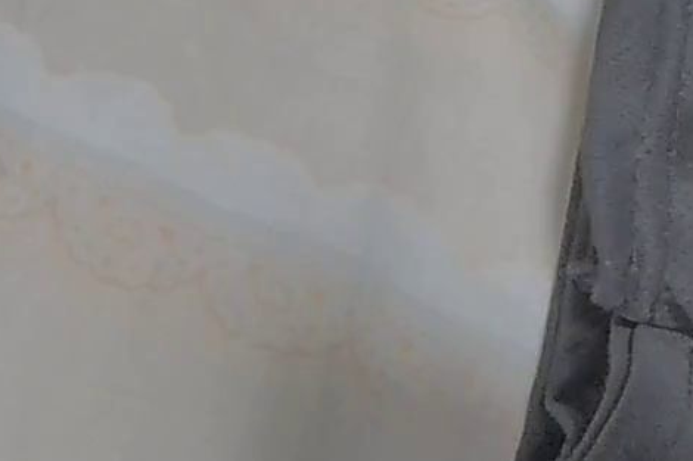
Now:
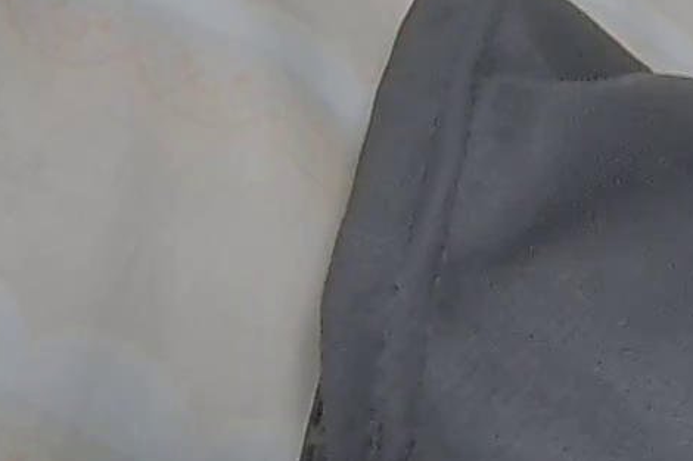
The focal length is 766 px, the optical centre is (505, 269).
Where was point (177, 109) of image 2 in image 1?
[421, 5]
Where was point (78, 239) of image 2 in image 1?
[350, 112]
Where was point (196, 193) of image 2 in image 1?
[447, 74]
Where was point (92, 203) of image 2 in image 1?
[358, 83]
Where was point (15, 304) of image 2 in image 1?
[301, 166]
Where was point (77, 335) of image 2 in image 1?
[357, 190]
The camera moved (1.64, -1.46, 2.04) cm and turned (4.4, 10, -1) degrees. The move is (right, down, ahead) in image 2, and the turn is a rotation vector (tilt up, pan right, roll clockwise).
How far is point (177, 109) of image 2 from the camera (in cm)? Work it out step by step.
Match in image 1: (421, 5)
Lens distortion: too large to triangulate
Estimated depth ≈ 13.1 cm
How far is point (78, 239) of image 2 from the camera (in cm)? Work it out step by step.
Match in image 1: (350, 112)
Lens distortion: too large to triangulate
Estimated depth ≈ 11.4 cm
